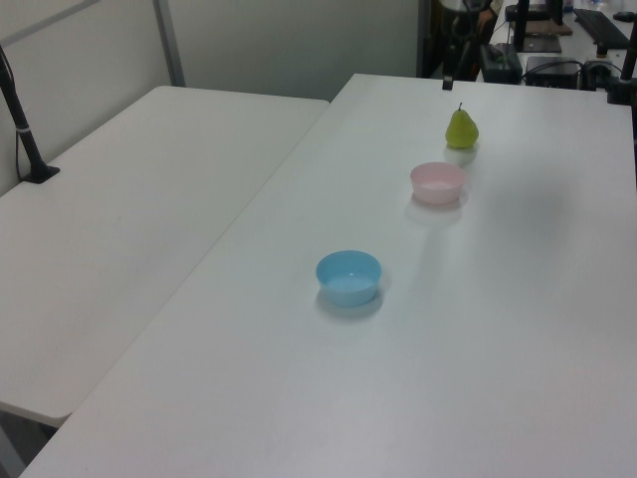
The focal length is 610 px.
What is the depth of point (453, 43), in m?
1.256
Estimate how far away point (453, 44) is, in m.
1.254
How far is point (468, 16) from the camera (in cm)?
121.6
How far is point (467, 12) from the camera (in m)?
1.234
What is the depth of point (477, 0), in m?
1.085
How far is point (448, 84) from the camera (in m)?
1.293
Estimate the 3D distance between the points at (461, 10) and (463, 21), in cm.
2.1
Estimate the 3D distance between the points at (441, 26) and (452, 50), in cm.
6.6
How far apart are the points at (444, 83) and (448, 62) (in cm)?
6.2
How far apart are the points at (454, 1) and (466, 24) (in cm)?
5.5
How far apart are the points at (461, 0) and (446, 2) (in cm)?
3.3
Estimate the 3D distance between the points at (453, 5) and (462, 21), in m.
0.038
